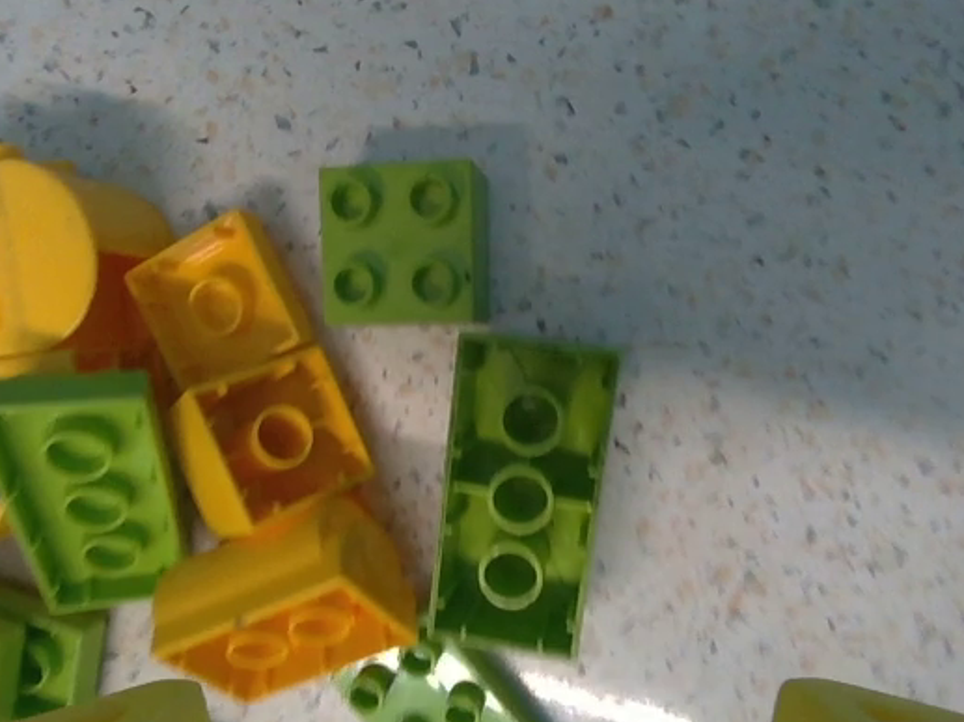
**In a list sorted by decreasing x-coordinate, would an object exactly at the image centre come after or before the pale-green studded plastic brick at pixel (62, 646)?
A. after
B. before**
B

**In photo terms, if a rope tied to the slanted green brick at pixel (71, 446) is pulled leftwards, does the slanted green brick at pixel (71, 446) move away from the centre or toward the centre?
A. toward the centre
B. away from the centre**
B

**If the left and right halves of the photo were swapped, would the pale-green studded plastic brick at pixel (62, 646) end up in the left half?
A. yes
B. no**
B

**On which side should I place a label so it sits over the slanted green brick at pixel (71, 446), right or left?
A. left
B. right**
A

